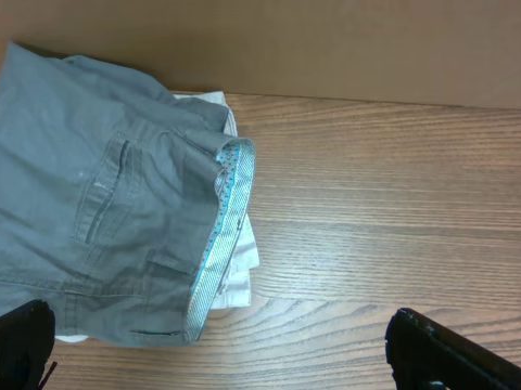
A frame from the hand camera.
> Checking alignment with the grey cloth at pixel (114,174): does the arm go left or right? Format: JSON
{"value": "left"}
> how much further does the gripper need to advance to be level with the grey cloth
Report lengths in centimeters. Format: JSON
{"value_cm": 26.0}
